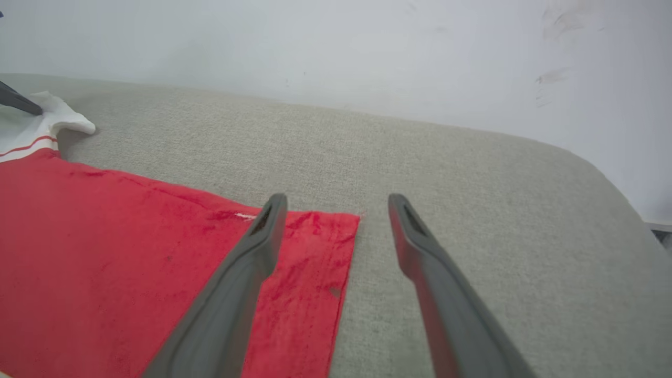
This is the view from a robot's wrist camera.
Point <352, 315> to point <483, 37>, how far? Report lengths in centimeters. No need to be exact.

About 47 cm.

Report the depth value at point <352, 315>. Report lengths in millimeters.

About 150 mm.

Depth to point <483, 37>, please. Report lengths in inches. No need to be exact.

About 16 in.

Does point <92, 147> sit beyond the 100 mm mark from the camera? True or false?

True.

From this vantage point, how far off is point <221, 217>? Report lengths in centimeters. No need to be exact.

About 19 cm.

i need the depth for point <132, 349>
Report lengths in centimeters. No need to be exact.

About 13 cm.

